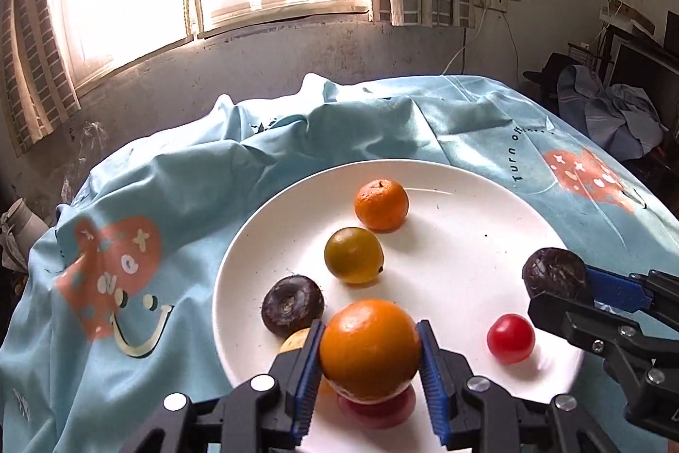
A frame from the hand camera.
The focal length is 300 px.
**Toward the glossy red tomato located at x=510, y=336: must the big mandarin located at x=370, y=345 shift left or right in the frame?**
right

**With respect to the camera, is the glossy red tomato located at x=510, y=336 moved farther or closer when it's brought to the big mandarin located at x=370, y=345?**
closer

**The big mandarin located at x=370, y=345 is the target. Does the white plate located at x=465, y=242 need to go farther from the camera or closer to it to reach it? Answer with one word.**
closer

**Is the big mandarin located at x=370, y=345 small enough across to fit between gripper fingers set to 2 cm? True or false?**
false

